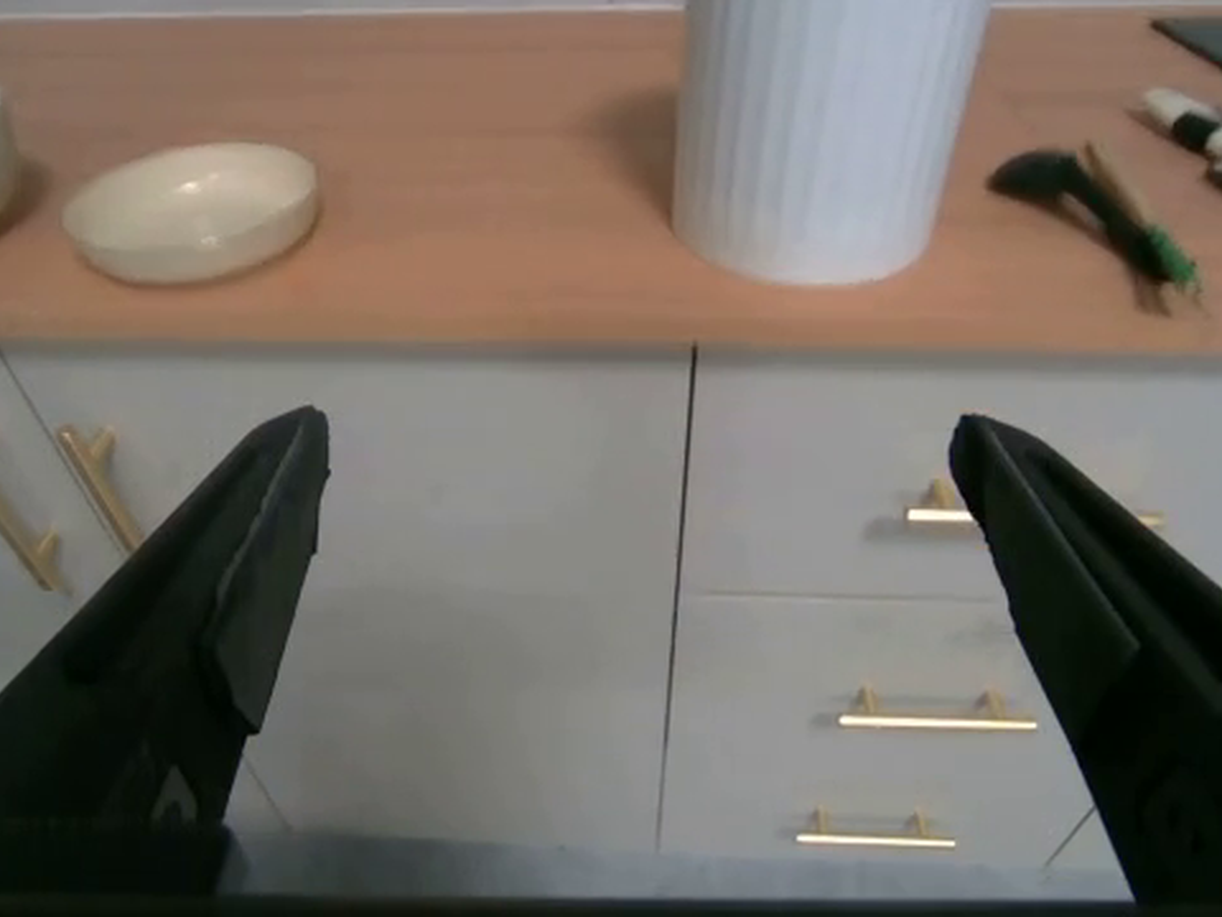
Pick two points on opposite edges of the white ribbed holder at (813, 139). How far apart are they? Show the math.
Actual size: about 14.3 cm
Opposite edges: (675, 135), (953, 145)
Size in pixels = sqrt((953 - 675)^2 + (145 - 135)^2) = 278 px
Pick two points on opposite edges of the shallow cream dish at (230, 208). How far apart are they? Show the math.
Actual size: about 12.8 cm
Opposite edges: (68, 232), (318, 196)
Size in pixels = sqrt((318 - 68)^2 + (232 - 196)^2) = 253 px
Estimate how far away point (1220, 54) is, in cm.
65.5
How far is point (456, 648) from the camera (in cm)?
70.1
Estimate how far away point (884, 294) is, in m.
0.438
